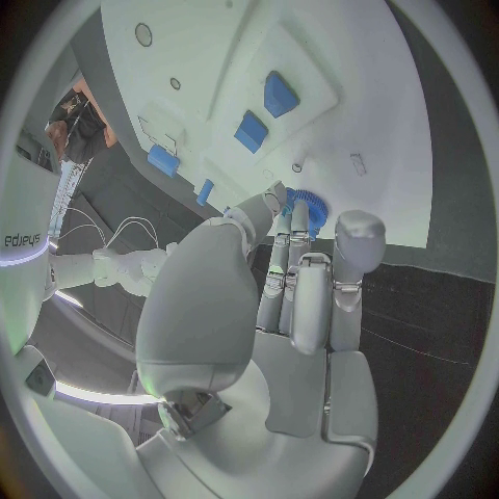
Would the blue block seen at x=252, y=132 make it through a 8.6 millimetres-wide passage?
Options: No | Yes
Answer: No
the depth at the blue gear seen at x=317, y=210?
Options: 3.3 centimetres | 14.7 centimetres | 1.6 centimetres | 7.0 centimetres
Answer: 14.7 centimetres
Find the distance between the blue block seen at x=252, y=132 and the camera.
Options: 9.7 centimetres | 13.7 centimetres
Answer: 9.7 centimetres
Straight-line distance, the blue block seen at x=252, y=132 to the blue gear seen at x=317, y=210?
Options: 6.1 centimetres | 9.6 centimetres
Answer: 9.6 centimetres
